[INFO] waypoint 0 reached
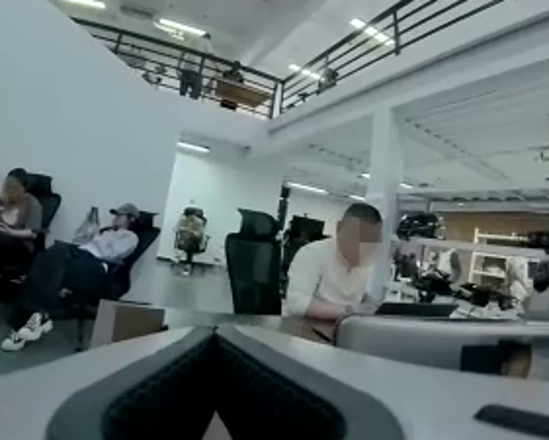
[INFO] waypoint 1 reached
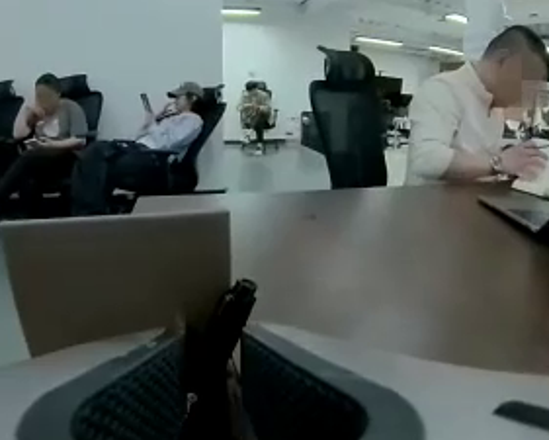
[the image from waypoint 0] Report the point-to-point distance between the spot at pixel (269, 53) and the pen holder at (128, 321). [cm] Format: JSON {"answer_cm": 659}
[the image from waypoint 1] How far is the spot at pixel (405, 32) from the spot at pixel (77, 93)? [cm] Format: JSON {"answer_cm": 594}
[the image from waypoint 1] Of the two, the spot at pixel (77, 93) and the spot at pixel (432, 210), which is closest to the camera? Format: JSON {"answer": "spot at pixel (432, 210)"}
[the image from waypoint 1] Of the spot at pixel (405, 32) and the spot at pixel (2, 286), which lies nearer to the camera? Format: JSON {"answer": "spot at pixel (2, 286)"}
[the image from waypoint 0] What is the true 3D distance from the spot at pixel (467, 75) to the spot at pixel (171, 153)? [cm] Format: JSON {"answer_cm": 274}
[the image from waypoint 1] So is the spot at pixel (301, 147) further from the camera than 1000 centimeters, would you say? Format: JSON {"answer": false}
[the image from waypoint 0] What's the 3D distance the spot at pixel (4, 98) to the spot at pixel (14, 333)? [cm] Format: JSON {"answer_cm": 206}
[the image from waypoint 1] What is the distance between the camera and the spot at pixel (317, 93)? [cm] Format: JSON {"answer_cm": 106}
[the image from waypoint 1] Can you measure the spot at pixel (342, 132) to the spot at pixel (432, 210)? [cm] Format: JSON {"answer_cm": 66}
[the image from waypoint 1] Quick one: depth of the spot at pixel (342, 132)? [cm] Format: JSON {"answer_cm": 115}
